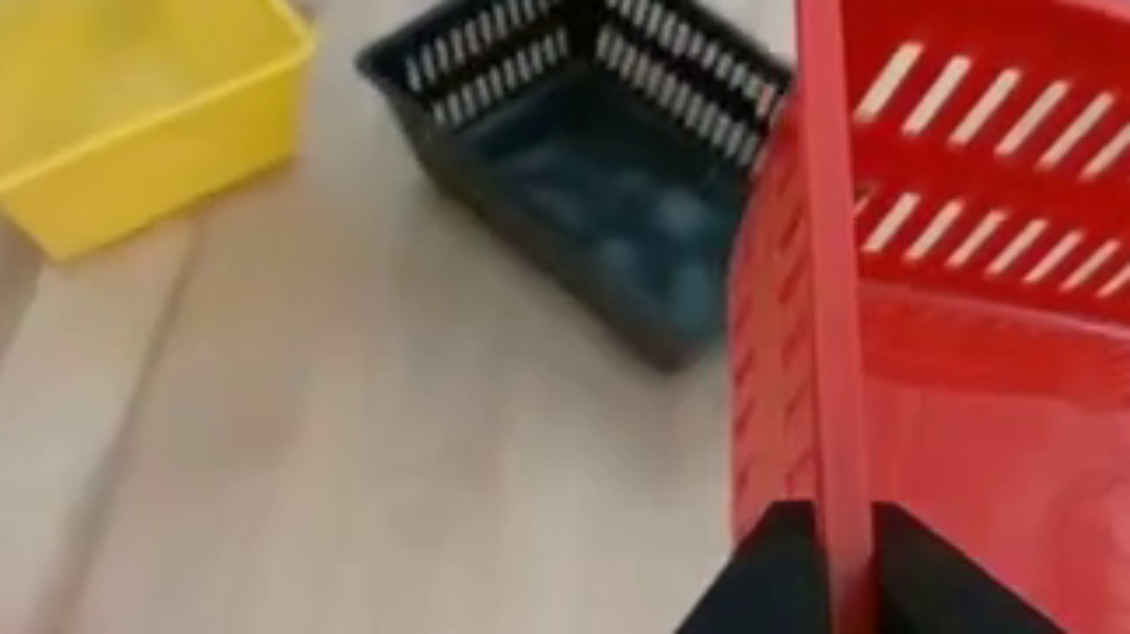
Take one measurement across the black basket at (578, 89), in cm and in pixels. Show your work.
True size ≈ 11.0 cm
Edge pixels: (506, 237), (699, 6)
Size in the image = √((699 - 506)² + (237 - 6)²) = 301 px
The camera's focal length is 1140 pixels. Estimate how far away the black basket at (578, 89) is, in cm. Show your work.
Depth = focal length · true size / size in the image = 1140 · 11.0 / 301 = 41.7 cm
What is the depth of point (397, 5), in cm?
45.9
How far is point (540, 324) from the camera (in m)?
0.39
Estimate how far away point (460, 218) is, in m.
0.41
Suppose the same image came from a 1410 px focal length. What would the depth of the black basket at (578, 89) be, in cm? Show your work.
Depth = focal length · true size / size in the image = 1410 · 11.0 / 301 = 51.5 cm
